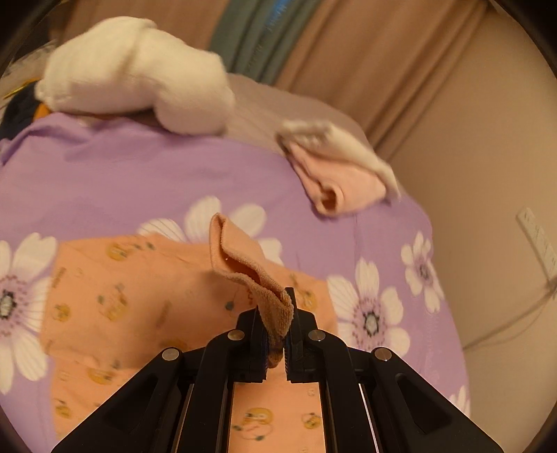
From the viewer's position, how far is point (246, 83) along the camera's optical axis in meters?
0.716

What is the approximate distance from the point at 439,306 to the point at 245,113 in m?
0.777

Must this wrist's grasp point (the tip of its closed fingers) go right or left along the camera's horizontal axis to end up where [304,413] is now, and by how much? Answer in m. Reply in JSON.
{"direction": "right", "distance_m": 0.034}

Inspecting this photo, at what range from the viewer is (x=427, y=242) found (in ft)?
1.868

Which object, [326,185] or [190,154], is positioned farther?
[326,185]

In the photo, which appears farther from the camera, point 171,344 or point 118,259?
point 118,259

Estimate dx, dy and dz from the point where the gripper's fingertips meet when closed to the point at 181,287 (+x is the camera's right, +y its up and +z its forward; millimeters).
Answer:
(-120, -27, 114)

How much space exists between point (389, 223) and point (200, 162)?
45.7cm

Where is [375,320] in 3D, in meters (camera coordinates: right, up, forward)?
(0.179, -0.150, 0.341)

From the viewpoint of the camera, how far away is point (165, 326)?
208 mm

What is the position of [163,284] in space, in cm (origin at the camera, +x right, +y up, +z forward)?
(-14.2, -5.8, 23.6)

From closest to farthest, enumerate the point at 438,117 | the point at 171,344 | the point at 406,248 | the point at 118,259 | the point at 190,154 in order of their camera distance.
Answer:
the point at 171,344, the point at 118,259, the point at 190,154, the point at 406,248, the point at 438,117

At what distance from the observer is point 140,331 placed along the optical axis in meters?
0.187

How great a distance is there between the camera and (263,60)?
29.71 inches

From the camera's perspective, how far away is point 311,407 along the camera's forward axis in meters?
0.206

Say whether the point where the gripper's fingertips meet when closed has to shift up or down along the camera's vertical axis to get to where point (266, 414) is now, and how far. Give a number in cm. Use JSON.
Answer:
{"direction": "down", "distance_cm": 16.8}

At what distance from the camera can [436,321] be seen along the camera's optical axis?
408 millimetres

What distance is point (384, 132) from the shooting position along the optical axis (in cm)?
110.7

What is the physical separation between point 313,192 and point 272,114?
0.379 m

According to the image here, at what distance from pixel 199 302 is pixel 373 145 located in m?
1.355

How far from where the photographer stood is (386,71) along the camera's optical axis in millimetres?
785

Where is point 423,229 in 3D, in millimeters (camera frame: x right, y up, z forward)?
(465, 29, 569)

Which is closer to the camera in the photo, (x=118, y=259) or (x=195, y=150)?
(x=118, y=259)

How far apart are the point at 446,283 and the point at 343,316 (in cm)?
84.1

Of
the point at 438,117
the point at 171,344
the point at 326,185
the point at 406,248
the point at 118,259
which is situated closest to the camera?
the point at 171,344

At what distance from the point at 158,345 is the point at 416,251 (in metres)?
0.647

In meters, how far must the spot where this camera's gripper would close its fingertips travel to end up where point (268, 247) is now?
0.211
